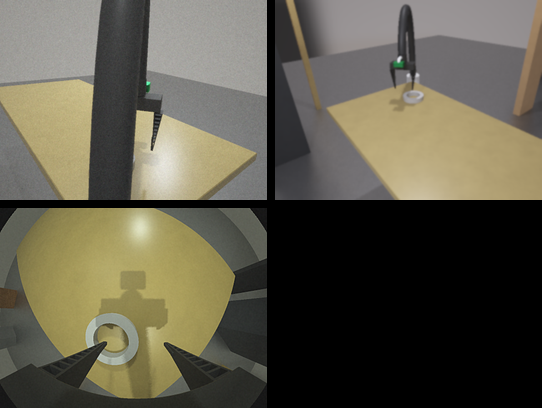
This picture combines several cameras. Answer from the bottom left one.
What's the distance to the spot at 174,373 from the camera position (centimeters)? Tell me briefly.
From the viewpoint of this photo, the spot at 174,373 is 20.0cm away.
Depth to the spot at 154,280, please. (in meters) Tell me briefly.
The range from the camera to the spot at 154,280 is 0.205m.
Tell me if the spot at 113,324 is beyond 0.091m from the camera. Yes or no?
Yes
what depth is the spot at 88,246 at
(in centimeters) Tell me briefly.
The spot at 88,246 has a depth from the camera of 21.0cm.
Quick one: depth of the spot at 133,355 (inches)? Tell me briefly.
The spot at 133,355 has a depth from the camera of 7.1in.
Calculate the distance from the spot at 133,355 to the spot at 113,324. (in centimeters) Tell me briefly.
The spot at 133,355 and the spot at 113,324 are 7.8cm apart.
